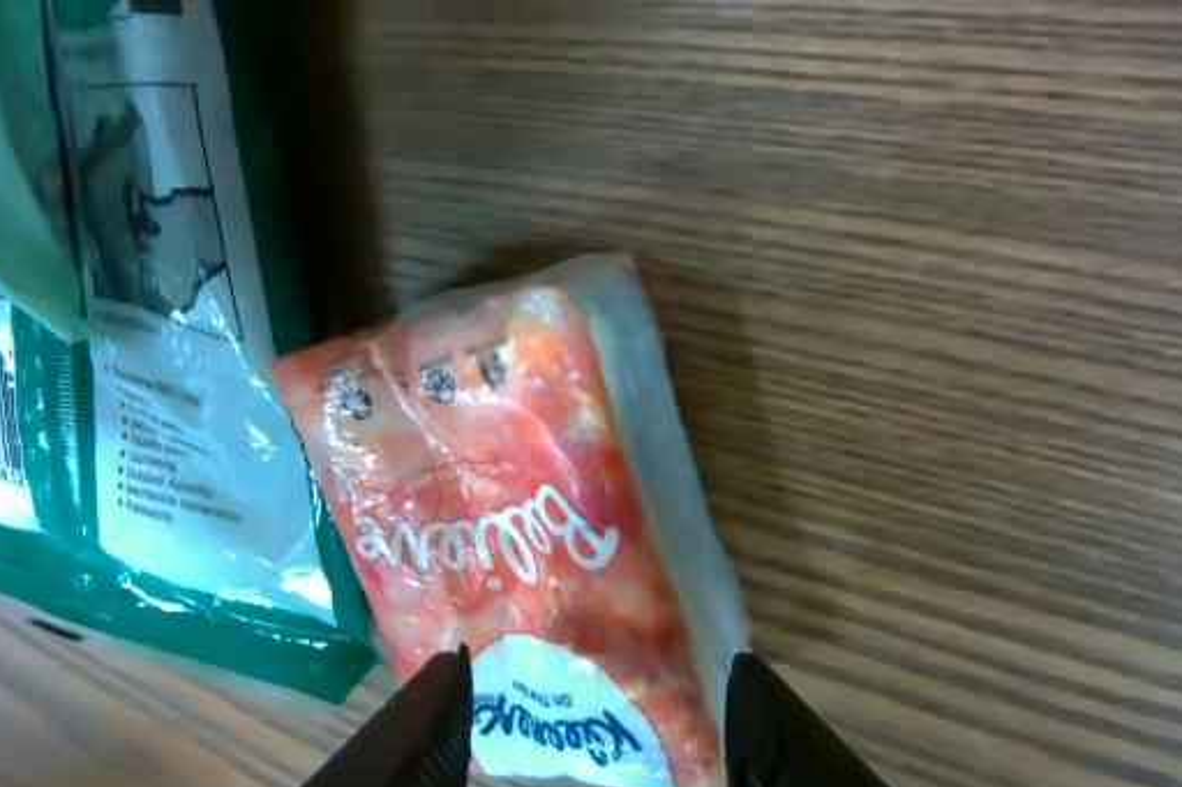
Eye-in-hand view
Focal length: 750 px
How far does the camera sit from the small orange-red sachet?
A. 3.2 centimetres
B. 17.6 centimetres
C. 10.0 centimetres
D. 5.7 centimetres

C.

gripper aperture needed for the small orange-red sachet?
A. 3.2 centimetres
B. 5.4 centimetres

B.

